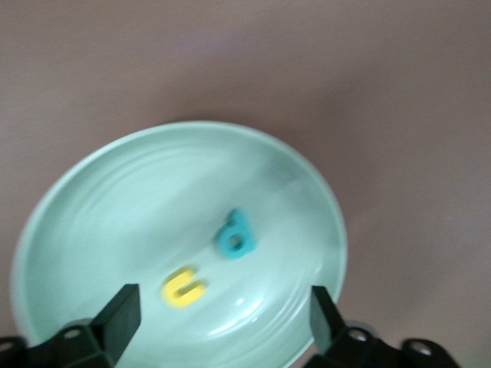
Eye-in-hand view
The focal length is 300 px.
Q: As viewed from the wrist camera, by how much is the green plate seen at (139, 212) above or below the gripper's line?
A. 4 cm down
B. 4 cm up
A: B.
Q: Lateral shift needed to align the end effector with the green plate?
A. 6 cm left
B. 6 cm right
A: A.
